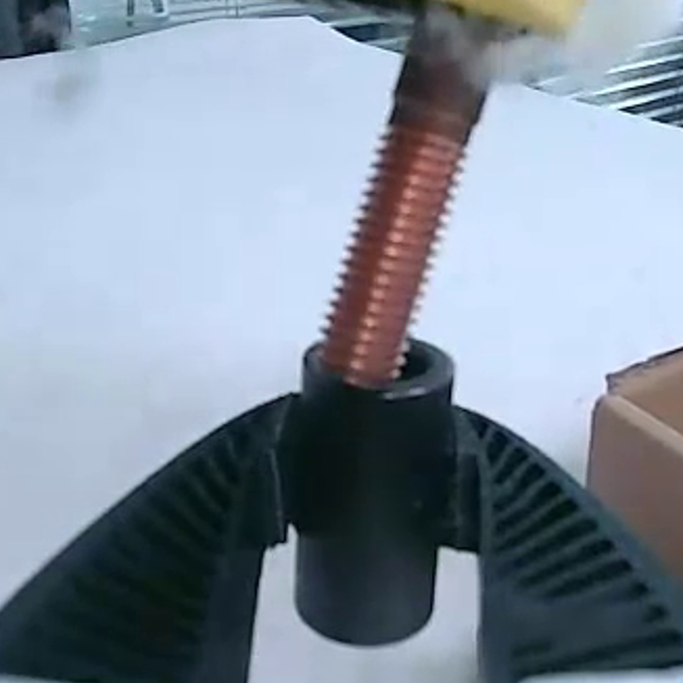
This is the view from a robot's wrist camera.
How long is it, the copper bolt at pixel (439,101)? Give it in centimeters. Maybe 3.7 cm.
